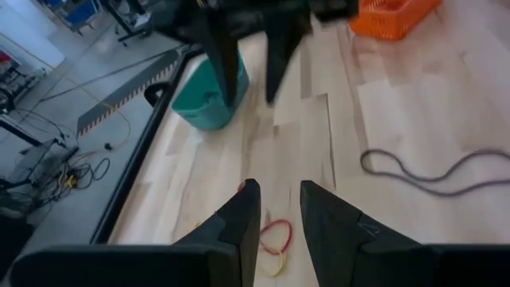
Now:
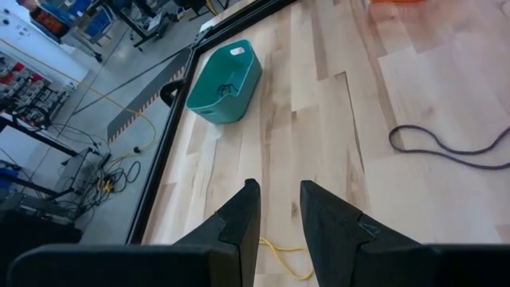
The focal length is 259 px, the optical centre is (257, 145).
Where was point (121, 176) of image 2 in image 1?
[87, 172]
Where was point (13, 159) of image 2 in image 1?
out of view
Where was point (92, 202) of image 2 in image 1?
[51, 196]
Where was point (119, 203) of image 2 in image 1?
[81, 200]
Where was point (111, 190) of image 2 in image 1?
[74, 186]
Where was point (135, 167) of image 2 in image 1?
[104, 164]
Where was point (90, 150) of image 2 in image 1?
[56, 141]
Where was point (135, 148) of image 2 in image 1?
[106, 144]
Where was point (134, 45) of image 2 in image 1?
[118, 39]
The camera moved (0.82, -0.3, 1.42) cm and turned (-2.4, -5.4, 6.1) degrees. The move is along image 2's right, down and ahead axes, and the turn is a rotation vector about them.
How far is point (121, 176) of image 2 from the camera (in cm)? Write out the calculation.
In image 1: (87, 172)
Lens distortion: small
With the camera's turn undone = (87, 172) rotated by (2.4, 5.4, -6.1) degrees = (124, 176)
Disparity in x = 124 - 121 = 3 px, too small to triangulate
Estimated depth ≈ 243.1 cm
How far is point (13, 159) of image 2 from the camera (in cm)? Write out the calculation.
In image 1: out of view, so can't triangulate
Estimated depth ≈ 337.4 cm
